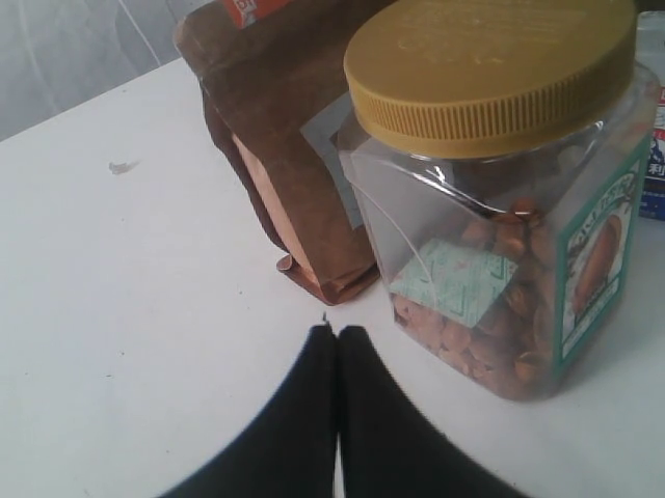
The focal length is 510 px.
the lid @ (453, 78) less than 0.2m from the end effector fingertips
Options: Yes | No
Yes
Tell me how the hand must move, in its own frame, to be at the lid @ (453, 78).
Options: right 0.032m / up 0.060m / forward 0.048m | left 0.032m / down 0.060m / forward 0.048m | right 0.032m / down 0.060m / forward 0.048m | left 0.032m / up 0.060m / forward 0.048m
right 0.032m / up 0.060m / forward 0.048m
